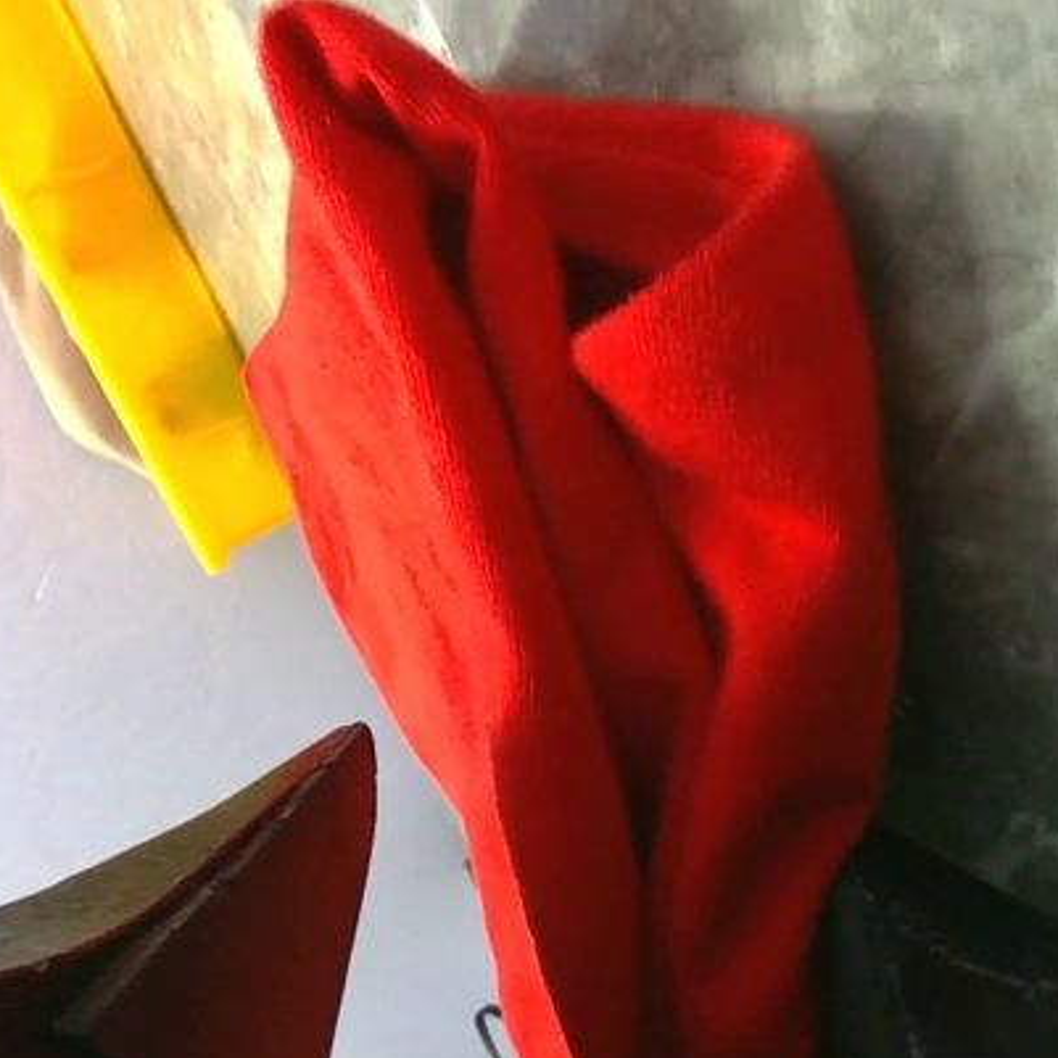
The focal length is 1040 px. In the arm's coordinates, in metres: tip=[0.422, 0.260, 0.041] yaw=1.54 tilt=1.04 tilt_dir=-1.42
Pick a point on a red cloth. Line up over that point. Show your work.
Red cloth: pixel (563, 365)
Spot straight below the gripper: (697, 675)
Offset right in the image ≈ -0.003 m
Offset up in the image ≈ 0.071 m
Image right, in the arm's axes = (cos(yaw), sin(yaw)) = (cos(1.54), sin(1.54)) = (0.031, 1.000)
Image up, in the arm's axes = (-sin(yaw), cos(yaw)) = (-1.000, 0.031)
Move = offset right × image right + offset up × image up = -0.003 × (0.031, 1.000) + 0.071 × (-1.000, 0.031) = (-0.071, -0.001) m
Target = tip + move = (0.422, 0.260) + (-0.071, -0.001) = (0.351, 0.259) m
Length of the move = √((-0.071)² + (-0.001)²) = 0.071 m
Lined up already (within 0.02 m)? 0.071 ≥ 0.02, so no
